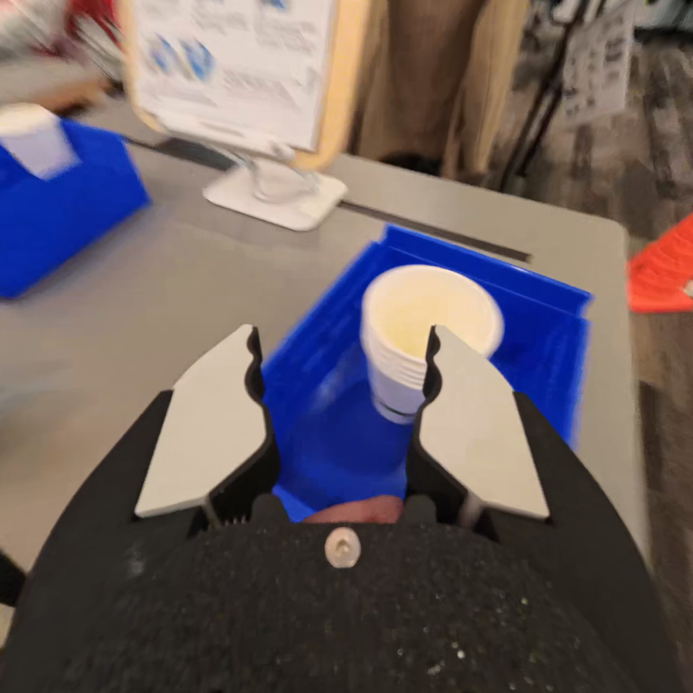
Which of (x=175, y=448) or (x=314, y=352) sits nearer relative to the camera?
(x=175, y=448)

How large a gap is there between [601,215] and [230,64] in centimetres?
220.0

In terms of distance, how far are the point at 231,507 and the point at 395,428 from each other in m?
0.253

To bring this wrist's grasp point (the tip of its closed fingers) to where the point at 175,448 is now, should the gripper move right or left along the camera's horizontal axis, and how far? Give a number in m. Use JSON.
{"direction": "left", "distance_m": 0.040}

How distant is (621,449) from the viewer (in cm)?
29.0

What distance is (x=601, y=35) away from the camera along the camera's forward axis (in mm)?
1428

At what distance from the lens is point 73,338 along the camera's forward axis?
14.35 inches

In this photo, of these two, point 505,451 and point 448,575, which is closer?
point 448,575

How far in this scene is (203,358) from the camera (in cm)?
10.0

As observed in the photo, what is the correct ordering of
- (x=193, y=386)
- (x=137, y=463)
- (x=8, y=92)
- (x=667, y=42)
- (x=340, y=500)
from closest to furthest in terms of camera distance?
(x=137, y=463) < (x=193, y=386) < (x=340, y=500) < (x=8, y=92) < (x=667, y=42)

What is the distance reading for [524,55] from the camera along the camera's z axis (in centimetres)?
342.0

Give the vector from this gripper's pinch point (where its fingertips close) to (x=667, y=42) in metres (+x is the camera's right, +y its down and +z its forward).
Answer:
(4.094, -3.872, 3.564)

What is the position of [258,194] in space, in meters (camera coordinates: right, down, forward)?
(-0.159, -0.275, 0.526)

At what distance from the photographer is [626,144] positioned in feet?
7.263

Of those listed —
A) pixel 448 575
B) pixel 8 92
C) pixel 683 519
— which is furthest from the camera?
pixel 683 519

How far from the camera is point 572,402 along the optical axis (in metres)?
0.212

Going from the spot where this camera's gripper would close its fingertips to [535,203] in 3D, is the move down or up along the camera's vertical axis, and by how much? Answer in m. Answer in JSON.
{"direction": "up", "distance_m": 0.250}

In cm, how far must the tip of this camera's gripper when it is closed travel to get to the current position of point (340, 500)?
19.3

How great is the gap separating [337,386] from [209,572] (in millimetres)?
283

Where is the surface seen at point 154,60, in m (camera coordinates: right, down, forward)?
(-0.255, -0.381, 0.387)

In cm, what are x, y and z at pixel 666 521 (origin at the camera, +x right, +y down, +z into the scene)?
(96.5, 52.7, 87.7)

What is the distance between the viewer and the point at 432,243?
314 mm

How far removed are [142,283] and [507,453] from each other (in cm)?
49.4

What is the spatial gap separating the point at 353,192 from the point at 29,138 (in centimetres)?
50.5

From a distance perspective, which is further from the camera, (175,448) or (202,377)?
(202,377)

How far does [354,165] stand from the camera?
0.601 meters

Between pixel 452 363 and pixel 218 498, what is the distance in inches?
3.08
